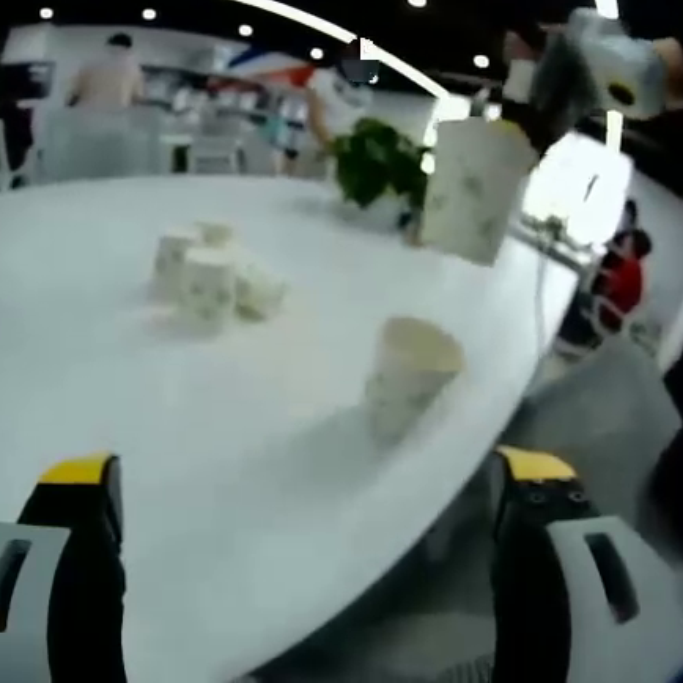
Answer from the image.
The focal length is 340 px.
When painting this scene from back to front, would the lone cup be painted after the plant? yes
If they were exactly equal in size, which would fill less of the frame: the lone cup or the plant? the plant
